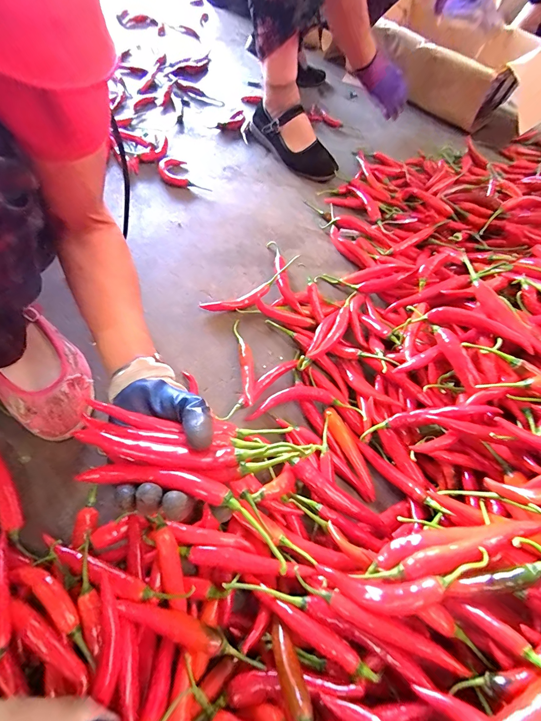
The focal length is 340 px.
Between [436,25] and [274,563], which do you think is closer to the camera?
[274,563]

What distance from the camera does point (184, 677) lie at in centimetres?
28.4

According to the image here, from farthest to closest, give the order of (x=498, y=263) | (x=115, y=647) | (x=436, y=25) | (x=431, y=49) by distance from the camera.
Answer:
(x=436, y=25) > (x=431, y=49) > (x=498, y=263) > (x=115, y=647)

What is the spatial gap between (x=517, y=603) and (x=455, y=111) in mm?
1092

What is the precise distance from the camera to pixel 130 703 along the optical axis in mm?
261

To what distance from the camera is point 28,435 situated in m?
0.401

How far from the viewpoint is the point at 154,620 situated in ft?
0.952

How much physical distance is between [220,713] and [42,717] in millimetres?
132

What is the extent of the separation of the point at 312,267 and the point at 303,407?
272mm

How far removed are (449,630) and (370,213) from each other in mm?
645

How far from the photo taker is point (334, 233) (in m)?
0.646

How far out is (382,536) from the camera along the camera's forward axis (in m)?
0.367

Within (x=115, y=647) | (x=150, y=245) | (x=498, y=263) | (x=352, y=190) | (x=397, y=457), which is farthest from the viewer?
(x=352, y=190)

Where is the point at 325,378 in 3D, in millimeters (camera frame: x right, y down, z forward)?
(75, 24, 472)

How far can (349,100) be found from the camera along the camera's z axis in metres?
0.992

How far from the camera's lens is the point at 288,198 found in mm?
708

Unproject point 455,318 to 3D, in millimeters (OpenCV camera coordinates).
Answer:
(222, -50, 414)

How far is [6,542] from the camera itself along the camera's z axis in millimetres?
330

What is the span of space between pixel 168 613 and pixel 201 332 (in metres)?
0.336

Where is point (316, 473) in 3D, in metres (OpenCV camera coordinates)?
(0.051, 0.125, 0.381)

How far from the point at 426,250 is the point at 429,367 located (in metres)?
0.296

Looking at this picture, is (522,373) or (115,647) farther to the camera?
(522,373)
